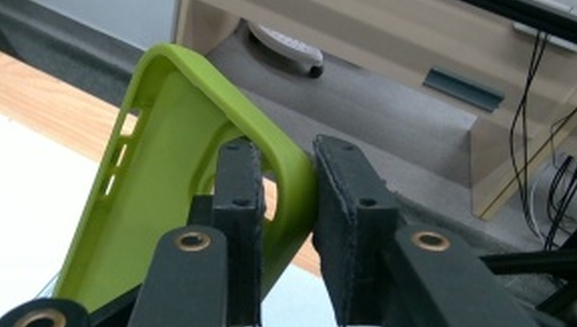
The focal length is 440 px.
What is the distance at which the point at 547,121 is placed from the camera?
4.109ft

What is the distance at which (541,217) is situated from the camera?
1517 millimetres

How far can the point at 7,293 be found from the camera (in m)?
0.254

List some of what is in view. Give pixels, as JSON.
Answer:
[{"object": "case", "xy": [169, 177]}]

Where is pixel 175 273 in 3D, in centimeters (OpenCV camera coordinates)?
(-1.6, 1.6, 6.2)

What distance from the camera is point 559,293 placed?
1163mm

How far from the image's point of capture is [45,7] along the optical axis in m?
1.563

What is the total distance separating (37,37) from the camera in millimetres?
1557

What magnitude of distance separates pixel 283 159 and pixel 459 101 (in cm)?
131.8

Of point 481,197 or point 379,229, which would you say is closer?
point 379,229

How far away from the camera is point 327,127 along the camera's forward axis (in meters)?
1.647

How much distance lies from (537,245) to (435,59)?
72.9 cm

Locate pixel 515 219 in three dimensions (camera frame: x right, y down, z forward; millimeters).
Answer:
(777, 191, 1577)

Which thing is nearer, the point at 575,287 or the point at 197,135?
the point at 197,135

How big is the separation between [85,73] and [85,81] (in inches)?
1.88

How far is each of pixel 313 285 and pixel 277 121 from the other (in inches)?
50.19

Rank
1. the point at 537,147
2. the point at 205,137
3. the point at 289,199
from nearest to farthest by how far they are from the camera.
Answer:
the point at 289,199 → the point at 205,137 → the point at 537,147

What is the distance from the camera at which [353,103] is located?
1836mm
